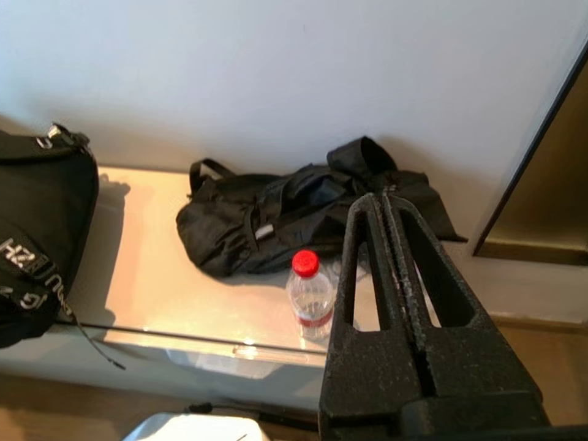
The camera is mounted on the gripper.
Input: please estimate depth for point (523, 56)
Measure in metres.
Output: 0.520 m
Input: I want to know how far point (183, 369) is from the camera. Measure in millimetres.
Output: 787 mm
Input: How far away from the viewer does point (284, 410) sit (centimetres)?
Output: 115.4 cm
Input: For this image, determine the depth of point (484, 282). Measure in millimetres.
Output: 1126 mm
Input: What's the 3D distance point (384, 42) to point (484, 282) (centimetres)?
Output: 84.6 cm
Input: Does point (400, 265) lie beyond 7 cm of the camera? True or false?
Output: true
